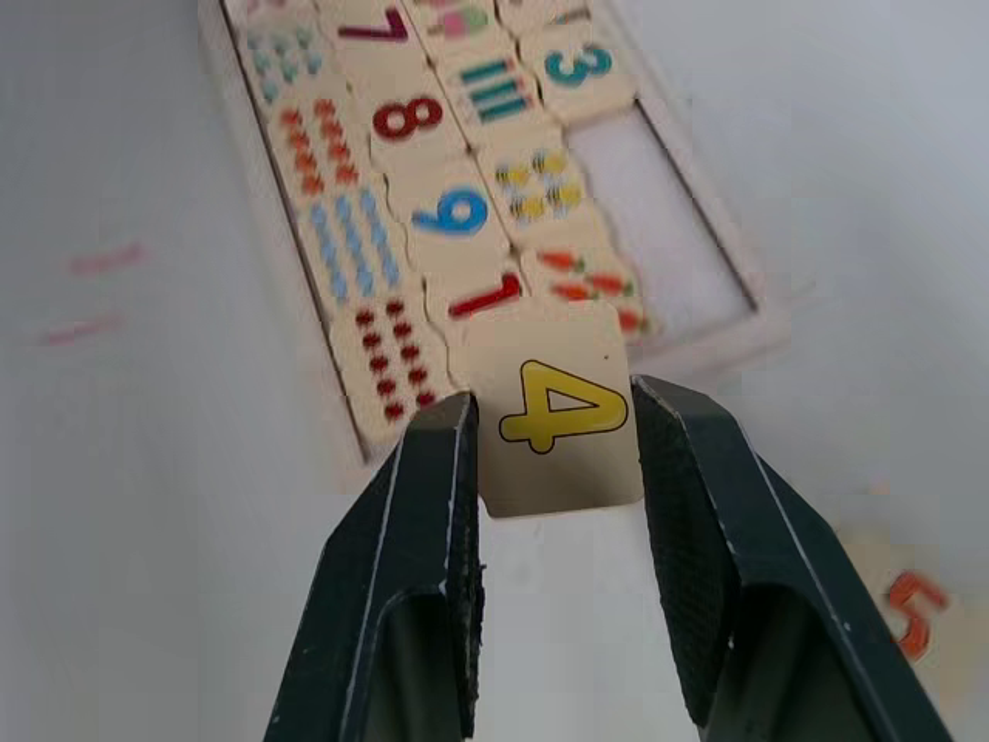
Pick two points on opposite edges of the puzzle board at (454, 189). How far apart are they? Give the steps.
True size ~ 12.7 cm
Edge pixels: (269, 246), (675, 122)
Size in the image = sqrt((675 - 269)**2 + (246 - 122)**2) = 425 px
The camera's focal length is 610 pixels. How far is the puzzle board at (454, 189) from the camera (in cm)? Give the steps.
Depth = focal length * true size / size in the image = 610 * 12.7 / 425 = 18.2 cm
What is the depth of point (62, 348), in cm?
16.7
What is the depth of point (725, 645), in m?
0.063
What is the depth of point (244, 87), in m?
0.191
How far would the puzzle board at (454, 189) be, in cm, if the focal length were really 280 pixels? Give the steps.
Depth = focal length * true size / size in the image = 280 * 12.7 / 425 = 8.4 cm
